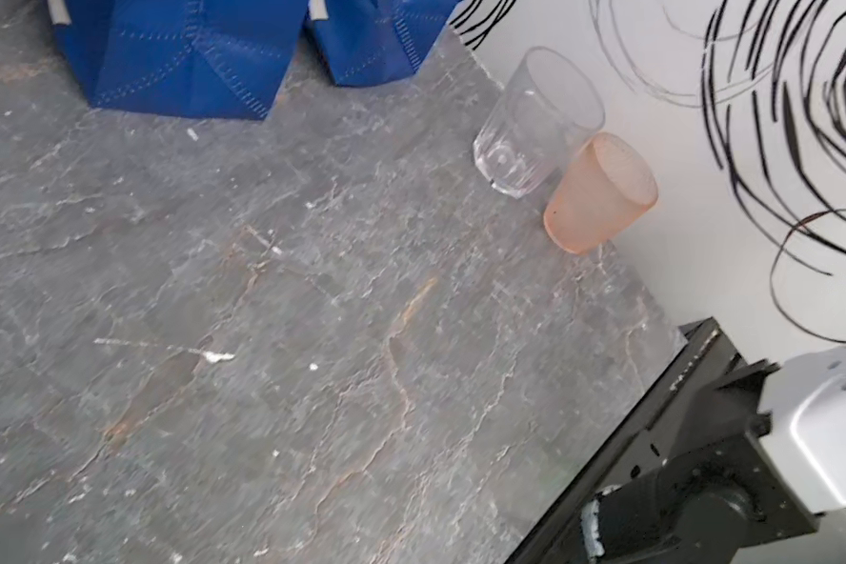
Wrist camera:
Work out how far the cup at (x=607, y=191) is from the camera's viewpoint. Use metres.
0.515
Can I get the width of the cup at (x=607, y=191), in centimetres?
6.7
